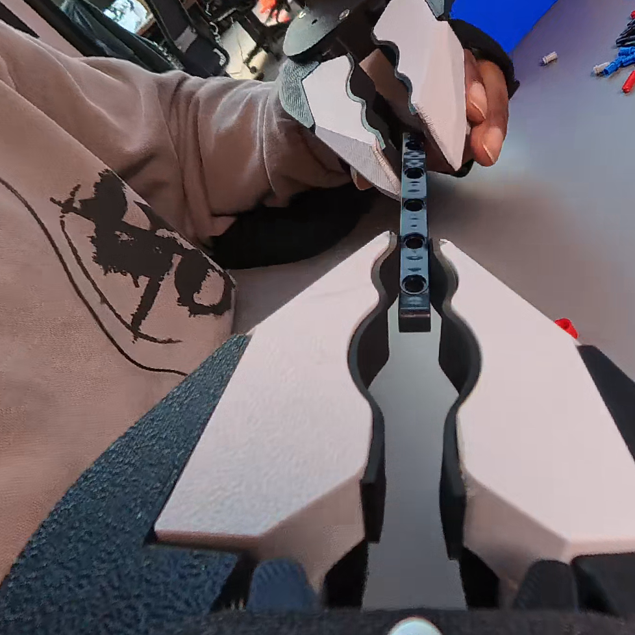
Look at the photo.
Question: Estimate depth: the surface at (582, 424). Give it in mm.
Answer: Estimated at 73 millimetres.

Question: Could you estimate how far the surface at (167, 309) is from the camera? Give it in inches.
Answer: Roughly 14.2 inches.

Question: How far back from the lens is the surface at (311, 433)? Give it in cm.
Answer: The camera is 7.9 centimetres from the surface at (311, 433).

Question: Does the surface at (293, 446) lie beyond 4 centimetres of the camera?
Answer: yes

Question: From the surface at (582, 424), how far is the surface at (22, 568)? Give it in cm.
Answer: I'd say 7.3 centimetres.

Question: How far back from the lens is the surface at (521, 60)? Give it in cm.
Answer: Maybe 36.7 centimetres.

